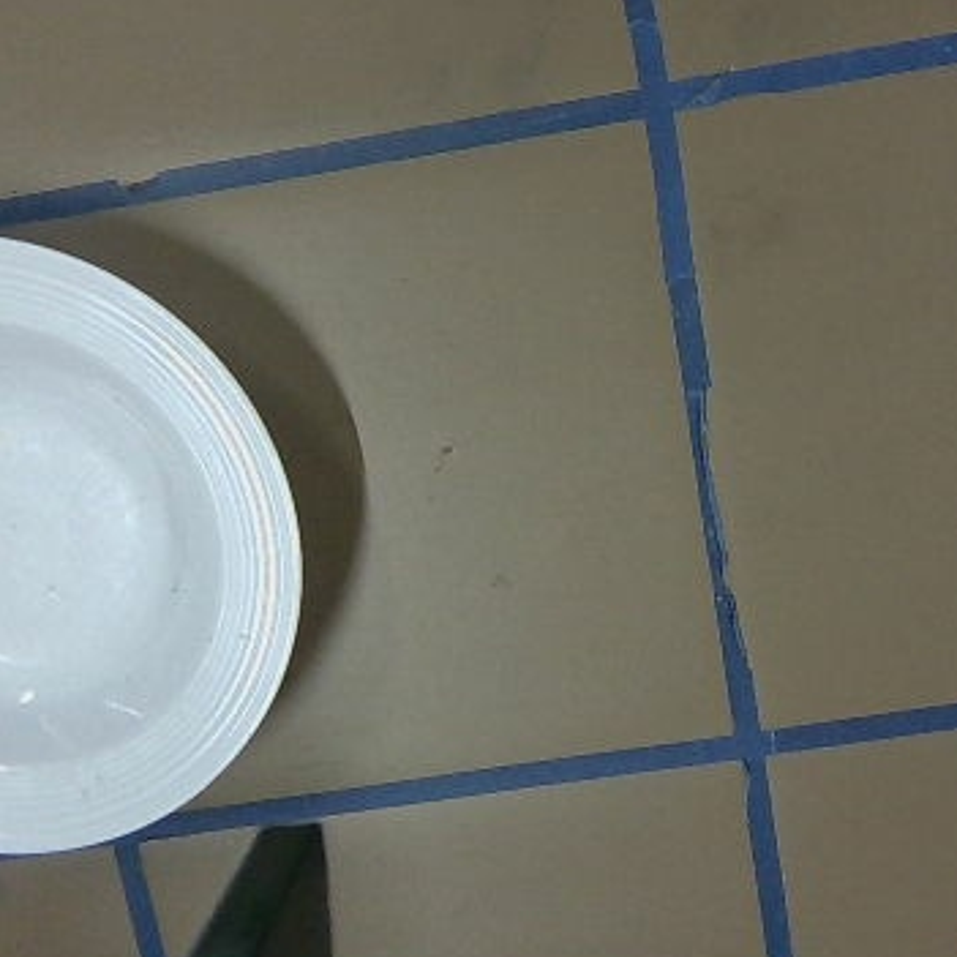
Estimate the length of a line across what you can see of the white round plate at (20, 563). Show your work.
True size ≈ 22.2 cm
Opposite edges: (16, 244), (16, 852)
Size in the image = 852 - 244 = 608 px
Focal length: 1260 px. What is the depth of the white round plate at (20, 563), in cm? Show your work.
Depth = focal length * true size / size in the image = 1260 * 22.2 / 608 = 46.0 cm
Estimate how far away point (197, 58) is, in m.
0.44
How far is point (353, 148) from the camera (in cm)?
44.0
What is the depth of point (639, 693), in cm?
47.3
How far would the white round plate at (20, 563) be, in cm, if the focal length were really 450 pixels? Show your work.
Depth = focal length * true size / size in the image = 450 * 22.2 / 608 = 16.4 cm
